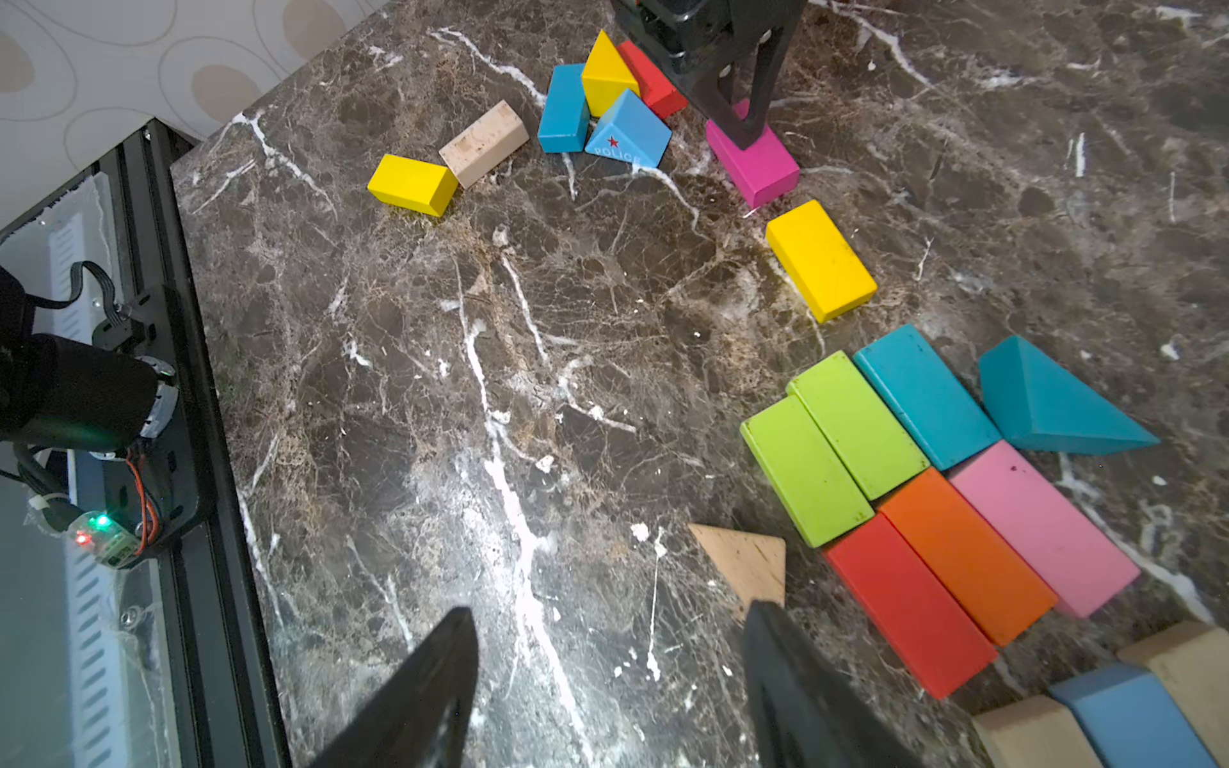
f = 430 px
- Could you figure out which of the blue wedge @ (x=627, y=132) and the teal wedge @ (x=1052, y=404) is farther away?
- the blue wedge
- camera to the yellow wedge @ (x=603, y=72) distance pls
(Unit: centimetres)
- 28 centimetres
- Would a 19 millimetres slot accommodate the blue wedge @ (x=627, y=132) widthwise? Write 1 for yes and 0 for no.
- 0
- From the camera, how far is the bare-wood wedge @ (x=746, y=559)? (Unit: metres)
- 0.18 metres
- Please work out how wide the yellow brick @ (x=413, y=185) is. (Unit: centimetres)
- 3 centimetres
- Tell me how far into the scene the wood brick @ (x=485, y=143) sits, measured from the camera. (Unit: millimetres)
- 303 millimetres
